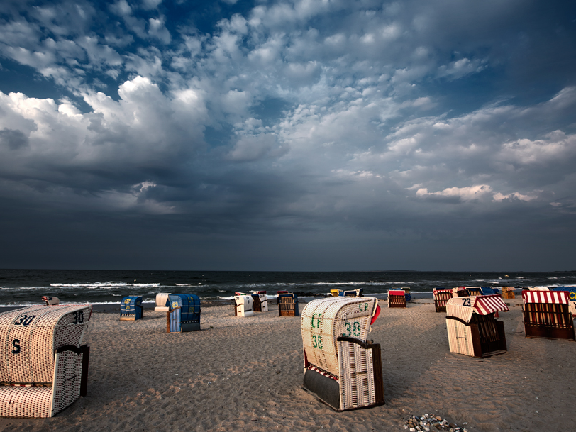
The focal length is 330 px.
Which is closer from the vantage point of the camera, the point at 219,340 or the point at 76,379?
the point at 76,379

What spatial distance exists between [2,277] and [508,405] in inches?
3853

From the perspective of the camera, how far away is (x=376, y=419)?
541 centimetres

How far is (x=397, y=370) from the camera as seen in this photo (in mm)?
8271

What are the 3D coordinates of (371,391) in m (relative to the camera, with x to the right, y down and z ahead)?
(1.48, 3.16, 5.86)

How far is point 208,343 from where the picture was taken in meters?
12.2

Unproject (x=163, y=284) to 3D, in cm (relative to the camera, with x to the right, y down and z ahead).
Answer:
(-2444, 1367, 6267)

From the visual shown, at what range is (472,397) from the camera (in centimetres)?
635

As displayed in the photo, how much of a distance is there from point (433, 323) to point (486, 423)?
457 inches

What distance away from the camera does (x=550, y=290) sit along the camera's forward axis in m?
11.9

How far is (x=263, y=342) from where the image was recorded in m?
12.4

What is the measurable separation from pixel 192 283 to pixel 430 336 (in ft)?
196

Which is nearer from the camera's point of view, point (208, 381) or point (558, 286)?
point (208, 381)

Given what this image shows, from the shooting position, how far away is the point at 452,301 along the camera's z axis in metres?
10.00

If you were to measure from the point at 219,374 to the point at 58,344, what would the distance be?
13.1 ft

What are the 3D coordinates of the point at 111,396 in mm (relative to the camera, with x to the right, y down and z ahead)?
(-3623, 3730, 6510)

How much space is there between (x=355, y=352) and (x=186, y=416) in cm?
323

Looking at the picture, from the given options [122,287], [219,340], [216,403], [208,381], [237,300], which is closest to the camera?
[216,403]

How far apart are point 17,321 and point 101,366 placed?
160 inches

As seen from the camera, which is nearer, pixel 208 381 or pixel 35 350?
pixel 35 350

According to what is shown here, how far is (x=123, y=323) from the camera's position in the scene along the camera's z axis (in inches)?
694

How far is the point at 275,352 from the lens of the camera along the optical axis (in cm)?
1044

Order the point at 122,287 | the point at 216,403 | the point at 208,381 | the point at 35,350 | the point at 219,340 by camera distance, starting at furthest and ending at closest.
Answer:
the point at 122,287
the point at 219,340
the point at 208,381
the point at 216,403
the point at 35,350
